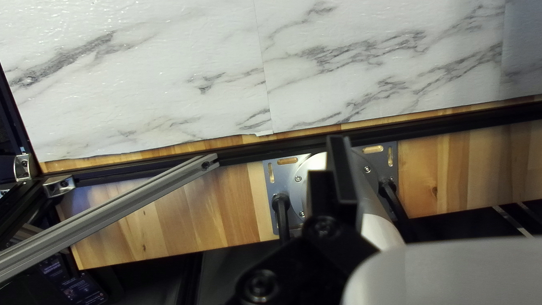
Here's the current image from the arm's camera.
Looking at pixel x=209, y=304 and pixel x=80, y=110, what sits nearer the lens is pixel x=80, y=110.
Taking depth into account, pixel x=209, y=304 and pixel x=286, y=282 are 100.1 cm apart.
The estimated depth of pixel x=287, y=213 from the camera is 59.6 cm.
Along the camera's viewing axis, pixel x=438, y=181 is 60.1 cm out.
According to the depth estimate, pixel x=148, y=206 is 60.3 cm from the camera.
